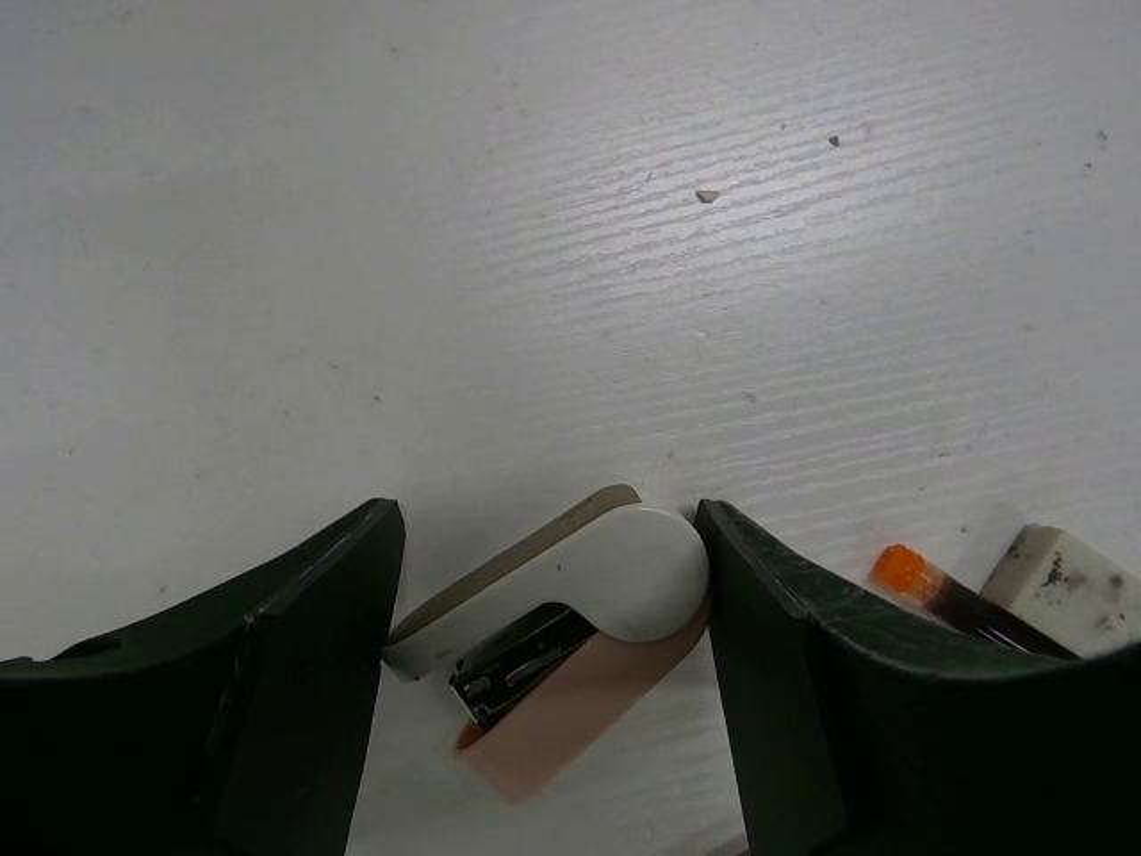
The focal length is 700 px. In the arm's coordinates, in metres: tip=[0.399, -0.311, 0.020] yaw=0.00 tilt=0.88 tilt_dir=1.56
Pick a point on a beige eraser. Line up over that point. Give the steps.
Beige eraser: at (1052, 578)
Going straight down, the gripper lands at: (548, 514)
Error right in the picture ≈ 0.105 m
Error up in the picture ≈ -0.014 m
Picture right, in the arm's axes = (cos(yaw), sin(yaw)) = (cos(0.00), sin(0.00)) = (1.000, 0.000)
Picture up, in the arm's axes = (-sin(yaw), cos(yaw)) = (0.000, 1.000)
Move = error right × picture right + error up × picture up = 0.105 × (1.000, 0.000) + (-0.014) × (0.000, 1.000) = (0.105, -0.014) m
Target = tip + move = (0.399, -0.311) + (0.105, -0.014) = (0.504, -0.325) m
Distance to move = √(0.105² + (-0.014)²) = 0.106 m
Lined up before the move (within 0.02 m)? 0.106 ≥ 0.02, so no
